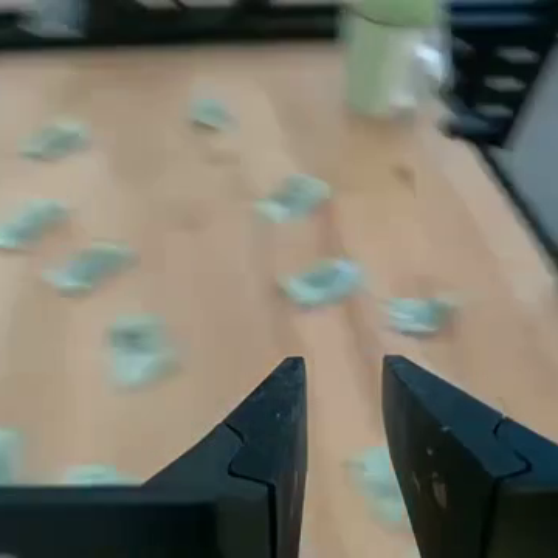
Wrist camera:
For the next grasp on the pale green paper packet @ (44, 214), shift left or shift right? left
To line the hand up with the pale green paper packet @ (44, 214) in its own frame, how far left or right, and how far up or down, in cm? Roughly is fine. left 22 / down 3
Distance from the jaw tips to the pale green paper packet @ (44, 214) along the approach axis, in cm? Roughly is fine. 32
